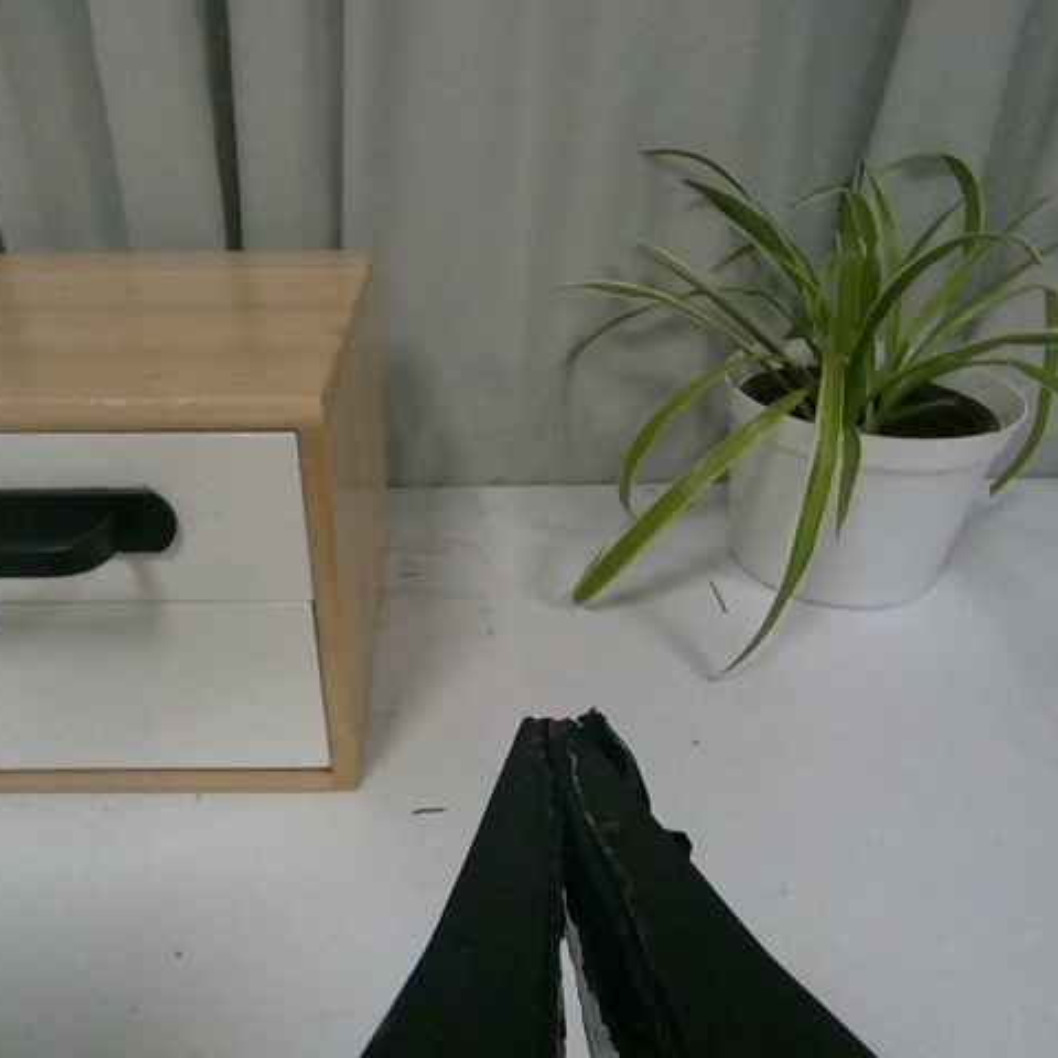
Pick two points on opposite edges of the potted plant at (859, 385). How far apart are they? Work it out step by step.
True span ≈ 28.7 cm
Opposite edges: (859, 166), (859, 605)
Span in pixels = 605 − 166 = 439 px
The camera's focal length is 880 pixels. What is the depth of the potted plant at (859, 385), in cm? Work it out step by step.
Distance = focal length × true span ÷ span in pixels = 880 × 28.7 ÷ 439 = 57.5 cm
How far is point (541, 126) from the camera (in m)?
0.56
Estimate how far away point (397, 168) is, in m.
0.57
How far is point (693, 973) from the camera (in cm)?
6.3
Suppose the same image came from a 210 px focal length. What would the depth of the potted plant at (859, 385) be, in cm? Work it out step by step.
Distance = focal length × true span ÷ span in pixels = 210 × 28.7 ÷ 439 = 13.7 cm
